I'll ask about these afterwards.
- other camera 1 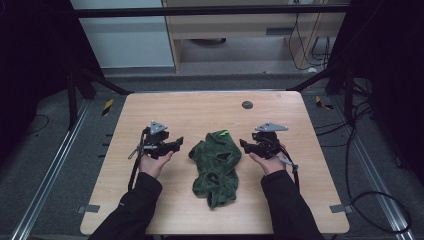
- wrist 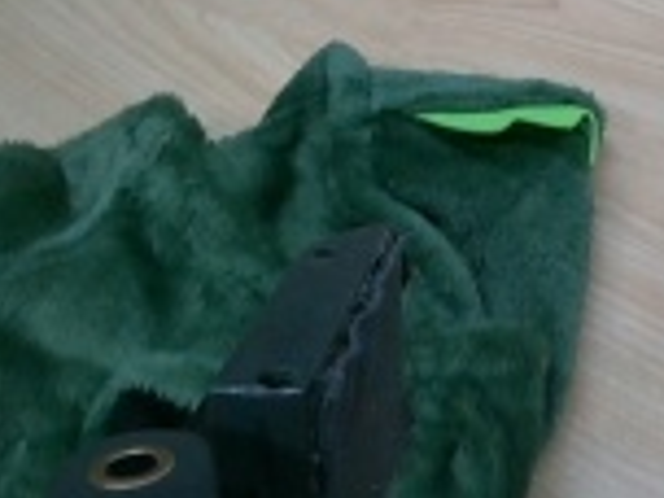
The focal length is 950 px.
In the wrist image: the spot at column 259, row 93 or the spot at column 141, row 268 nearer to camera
the spot at column 141, row 268
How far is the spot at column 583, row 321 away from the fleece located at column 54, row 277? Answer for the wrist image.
approx. 11.5 centimetres
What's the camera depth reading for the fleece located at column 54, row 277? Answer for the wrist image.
approx. 22.2 centimetres
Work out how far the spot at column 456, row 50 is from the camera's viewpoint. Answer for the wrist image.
approx. 27.1 centimetres
